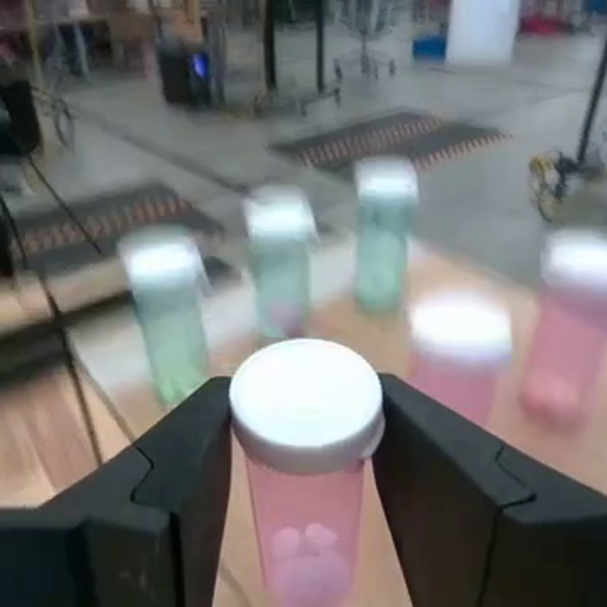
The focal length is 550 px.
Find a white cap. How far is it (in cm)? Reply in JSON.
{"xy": [306, 393], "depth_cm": 9.1}
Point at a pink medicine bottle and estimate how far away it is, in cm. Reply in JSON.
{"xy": [590, 263], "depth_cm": 17.0}
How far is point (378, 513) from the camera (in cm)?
16.9
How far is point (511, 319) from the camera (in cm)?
25.2
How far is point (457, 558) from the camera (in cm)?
6.7
